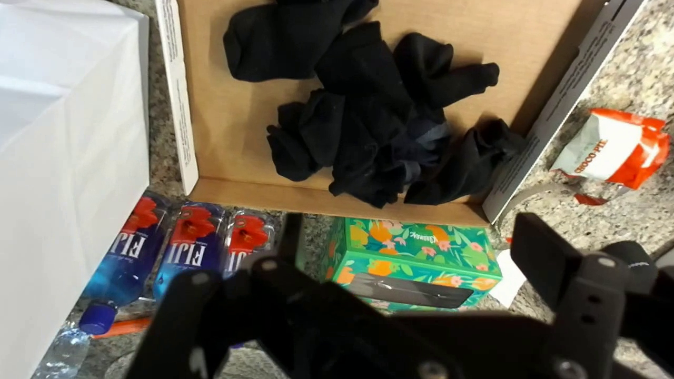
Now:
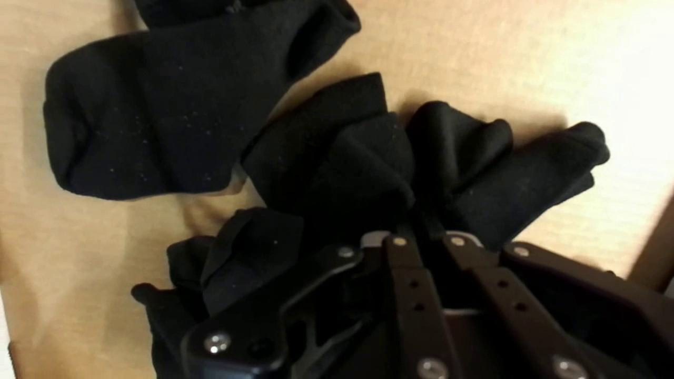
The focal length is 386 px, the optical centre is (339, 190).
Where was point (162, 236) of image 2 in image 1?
[274, 100]
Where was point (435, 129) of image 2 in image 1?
[412, 49]
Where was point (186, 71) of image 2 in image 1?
[296, 23]
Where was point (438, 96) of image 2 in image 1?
[416, 29]
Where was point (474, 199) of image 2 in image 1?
[427, 85]
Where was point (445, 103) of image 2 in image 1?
[419, 33]
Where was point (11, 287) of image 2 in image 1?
[197, 125]
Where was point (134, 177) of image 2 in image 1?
[264, 71]
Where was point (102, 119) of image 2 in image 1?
[251, 43]
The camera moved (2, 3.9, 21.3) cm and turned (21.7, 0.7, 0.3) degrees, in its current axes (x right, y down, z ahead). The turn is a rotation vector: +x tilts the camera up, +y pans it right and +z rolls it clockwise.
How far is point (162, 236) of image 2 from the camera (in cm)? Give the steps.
Same point in image 1: (274, 100)
Lens distortion: small
Corrected for the turn = (274, 100) rotated by (-21.7, -0.7, -0.3) degrees = (270, 249)
Parallax in x = 270 - 162 = 108 px
Pixels from centre = 270 - 339 = -69 px
Depth = (focal length × move right - pixels from centre × move ahead) / parallax = (386 × 2 - (-69) × 21.3) / 108 = (772 - (-1469.7)) / 108 = 2241.7 / 108 = 20.8 cm
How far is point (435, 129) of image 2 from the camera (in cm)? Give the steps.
Same point in image 1: (412, 49)
Lens distortion: small
Corrected for the turn = (412, 49) rotated by (-21.7, -0.7, -0.3) degrees = (402, 201)
Parallax in y = 201 - 129 = 72 px
Pixels from centre = 201 - 190 = 11 px
Depth = (focal length × move down - pixels from centre × move ahead) / parallax = (386 × 3.9 - 11 × 21.3) / 72 = (1505.4 - 234.3) / 72 = 1271.1 / 72 = 17.7 cm
